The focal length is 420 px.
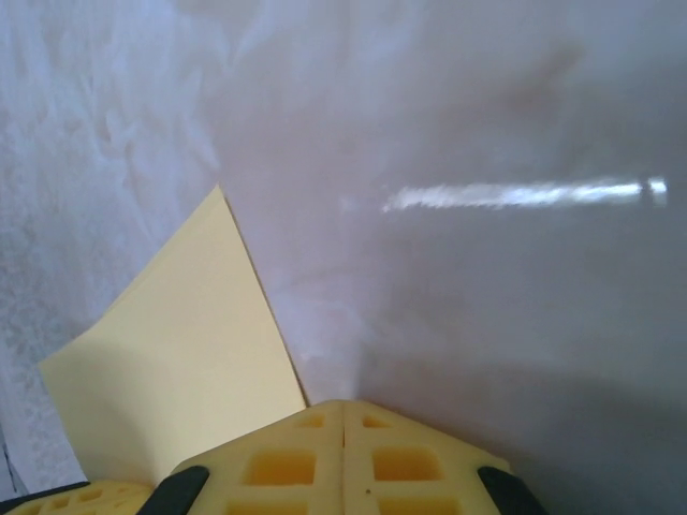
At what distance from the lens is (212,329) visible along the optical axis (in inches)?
5.15

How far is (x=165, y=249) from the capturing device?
0.141m

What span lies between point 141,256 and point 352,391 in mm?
103

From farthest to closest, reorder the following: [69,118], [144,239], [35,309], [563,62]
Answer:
[35,309] > [69,118] > [144,239] > [563,62]

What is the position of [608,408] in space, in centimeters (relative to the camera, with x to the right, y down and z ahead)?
(3.8, 2.1, 6.1)

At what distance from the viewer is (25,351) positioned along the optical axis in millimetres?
338

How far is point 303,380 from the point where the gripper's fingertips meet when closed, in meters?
0.017

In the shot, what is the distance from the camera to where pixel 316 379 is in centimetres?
10.3

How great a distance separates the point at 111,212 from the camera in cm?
16.6

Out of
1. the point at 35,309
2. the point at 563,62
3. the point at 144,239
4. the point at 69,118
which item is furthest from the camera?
the point at 35,309

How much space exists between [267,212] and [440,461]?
0.066m

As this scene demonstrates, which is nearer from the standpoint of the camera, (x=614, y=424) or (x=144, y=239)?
(x=614, y=424)

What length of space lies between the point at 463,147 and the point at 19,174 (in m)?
0.276

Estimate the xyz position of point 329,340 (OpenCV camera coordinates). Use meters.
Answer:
(-0.003, 0.018, 0.097)

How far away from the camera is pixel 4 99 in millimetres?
235

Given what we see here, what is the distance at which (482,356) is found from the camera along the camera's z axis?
0.072 meters

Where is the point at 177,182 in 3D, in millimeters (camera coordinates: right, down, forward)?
(-50, -24, 128)

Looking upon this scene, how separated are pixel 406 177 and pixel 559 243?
0.028m

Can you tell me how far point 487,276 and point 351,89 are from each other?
43 mm

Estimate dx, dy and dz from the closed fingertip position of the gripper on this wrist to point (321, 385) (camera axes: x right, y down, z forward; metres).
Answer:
(-0.006, -0.006, 0.008)

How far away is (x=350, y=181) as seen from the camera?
0.084 meters

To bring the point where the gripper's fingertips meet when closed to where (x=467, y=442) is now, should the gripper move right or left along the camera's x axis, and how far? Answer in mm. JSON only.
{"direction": "right", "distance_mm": 22}

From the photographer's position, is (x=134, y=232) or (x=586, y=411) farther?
(x=134, y=232)

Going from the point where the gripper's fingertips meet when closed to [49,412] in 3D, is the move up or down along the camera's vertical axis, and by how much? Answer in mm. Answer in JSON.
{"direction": "down", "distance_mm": 80}

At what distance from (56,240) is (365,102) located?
214mm

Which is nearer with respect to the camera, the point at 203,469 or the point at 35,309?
the point at 203,469

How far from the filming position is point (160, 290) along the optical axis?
15.0 cm
